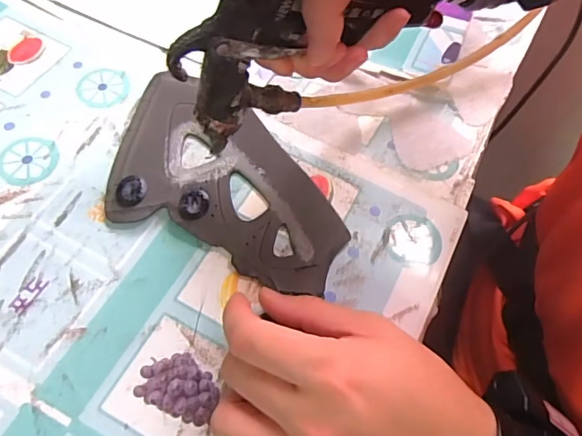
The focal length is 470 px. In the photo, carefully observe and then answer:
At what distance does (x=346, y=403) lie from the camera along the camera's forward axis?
21.4 centimetres

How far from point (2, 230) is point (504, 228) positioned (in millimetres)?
457

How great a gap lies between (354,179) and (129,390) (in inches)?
7.86

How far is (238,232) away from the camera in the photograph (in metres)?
0.32

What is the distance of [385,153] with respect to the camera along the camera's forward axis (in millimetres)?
356

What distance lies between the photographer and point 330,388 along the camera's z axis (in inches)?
8.42

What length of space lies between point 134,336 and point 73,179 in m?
0.12

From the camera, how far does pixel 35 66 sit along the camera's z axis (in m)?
0.38

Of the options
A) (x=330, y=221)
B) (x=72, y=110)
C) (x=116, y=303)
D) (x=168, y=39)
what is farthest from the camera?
(x=168, y=39)

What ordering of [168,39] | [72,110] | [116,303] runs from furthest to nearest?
[168,39] → [72,110] → [116,303]

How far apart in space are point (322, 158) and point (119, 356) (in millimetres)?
190

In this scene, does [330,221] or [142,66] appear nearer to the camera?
[330,221]

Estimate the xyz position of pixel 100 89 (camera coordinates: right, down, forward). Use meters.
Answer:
(-0.148, -0.100, 0.370)

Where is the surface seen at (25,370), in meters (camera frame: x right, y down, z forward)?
(-0.150, 0.086, 0.275)

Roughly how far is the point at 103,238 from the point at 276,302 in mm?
126

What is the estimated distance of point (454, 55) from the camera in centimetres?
41.0

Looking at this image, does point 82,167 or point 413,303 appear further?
point 82,167

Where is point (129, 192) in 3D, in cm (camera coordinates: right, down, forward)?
(-10.7, -1.7, 31.7)

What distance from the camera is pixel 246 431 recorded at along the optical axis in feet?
0.75

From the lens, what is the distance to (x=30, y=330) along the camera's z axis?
0.939 feet

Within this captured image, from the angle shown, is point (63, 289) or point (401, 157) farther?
point (401, 157)

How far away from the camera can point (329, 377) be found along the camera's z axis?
0.21 meters

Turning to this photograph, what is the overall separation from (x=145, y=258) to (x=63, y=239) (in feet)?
0.18
